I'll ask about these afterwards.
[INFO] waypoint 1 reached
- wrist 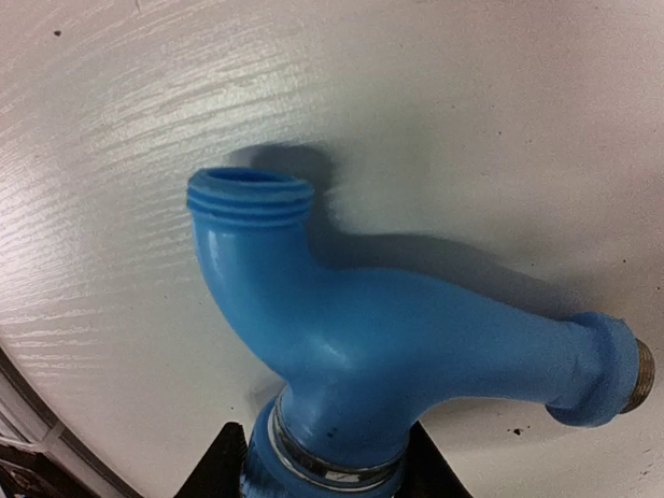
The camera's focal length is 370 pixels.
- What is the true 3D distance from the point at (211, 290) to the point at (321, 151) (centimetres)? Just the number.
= 3.1
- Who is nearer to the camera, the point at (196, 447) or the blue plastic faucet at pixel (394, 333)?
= blue plastic faucet at pixel (394, 333)
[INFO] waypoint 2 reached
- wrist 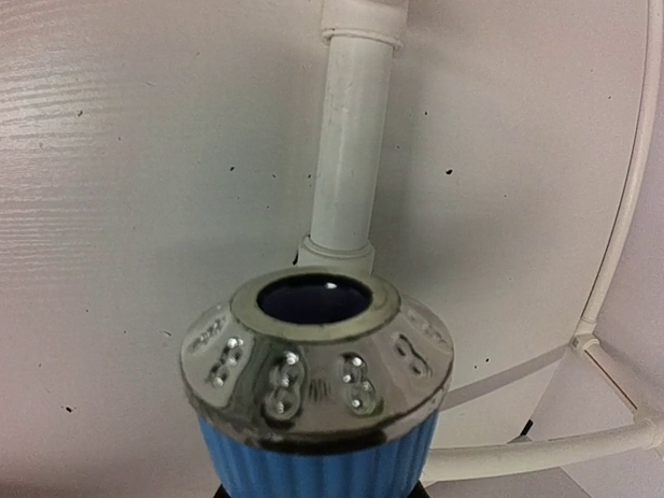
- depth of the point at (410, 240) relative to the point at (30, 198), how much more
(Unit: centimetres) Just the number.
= 9.5
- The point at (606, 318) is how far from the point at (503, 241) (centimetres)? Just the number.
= 30.7
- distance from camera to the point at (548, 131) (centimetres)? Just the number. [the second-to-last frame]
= 5.9
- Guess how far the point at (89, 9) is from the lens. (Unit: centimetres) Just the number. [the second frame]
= 9.6
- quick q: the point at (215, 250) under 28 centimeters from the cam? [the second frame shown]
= yes
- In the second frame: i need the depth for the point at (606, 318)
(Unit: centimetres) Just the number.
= 40.2
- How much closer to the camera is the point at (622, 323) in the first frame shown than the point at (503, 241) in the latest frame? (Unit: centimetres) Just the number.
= 17.9
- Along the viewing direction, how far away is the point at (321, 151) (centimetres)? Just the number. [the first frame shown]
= 6.3
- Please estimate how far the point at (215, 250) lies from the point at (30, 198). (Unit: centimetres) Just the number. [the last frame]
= 8.5
